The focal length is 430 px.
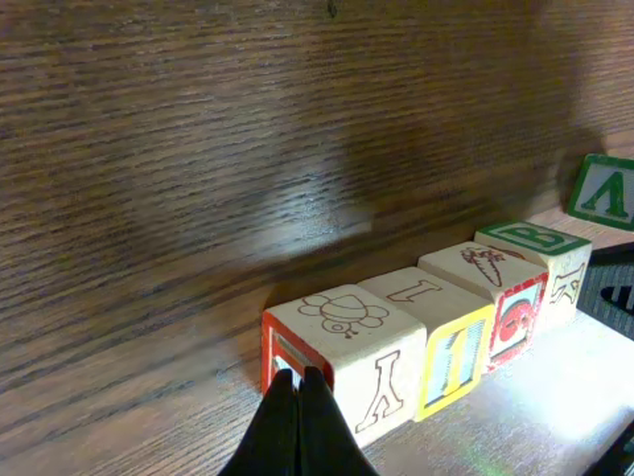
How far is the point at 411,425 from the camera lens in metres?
0.18

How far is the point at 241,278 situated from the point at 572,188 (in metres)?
0.17

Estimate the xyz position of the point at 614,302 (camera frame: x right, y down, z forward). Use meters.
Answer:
(0.113, 0.024, 0.165)

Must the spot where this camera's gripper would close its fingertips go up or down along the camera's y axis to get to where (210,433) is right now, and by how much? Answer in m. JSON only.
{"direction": "down", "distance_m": 0.019}

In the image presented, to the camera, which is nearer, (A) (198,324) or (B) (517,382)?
(A) (198,324)

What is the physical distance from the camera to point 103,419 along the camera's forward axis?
0.10 metres

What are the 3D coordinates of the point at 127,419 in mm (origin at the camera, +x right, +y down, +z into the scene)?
(-45, 43, 99)

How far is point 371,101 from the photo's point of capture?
115mm

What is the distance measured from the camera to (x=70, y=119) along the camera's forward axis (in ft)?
0.24

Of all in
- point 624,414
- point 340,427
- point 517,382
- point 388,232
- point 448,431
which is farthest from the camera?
point 624,414

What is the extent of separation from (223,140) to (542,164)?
0.467 ft

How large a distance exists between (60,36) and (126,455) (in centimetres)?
9.2

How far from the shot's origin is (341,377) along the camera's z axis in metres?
0.09

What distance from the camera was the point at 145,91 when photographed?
8.1cm

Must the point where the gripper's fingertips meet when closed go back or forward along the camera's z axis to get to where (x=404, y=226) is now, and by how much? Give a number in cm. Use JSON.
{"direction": "forward", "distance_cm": 4.3}

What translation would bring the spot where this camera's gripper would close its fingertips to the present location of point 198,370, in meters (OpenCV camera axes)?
(-0.026, 0.000, 0.012)

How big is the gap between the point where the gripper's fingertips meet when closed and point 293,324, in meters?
0.02

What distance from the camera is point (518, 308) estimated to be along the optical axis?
0.444 ft

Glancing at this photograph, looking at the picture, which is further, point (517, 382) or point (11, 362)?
point (517, 382)

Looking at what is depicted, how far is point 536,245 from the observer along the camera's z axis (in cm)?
15.2

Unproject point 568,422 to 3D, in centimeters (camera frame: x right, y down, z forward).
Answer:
(18.4, 13.5, 31.6)

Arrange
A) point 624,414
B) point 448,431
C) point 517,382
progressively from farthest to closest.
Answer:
point 624,414 → point 517,382 → point 448,431

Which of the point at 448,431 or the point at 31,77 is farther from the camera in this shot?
the point at 448,431

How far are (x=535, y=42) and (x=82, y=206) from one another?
0.15 meters

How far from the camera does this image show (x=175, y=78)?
3.27 inches

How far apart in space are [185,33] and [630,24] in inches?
7.87
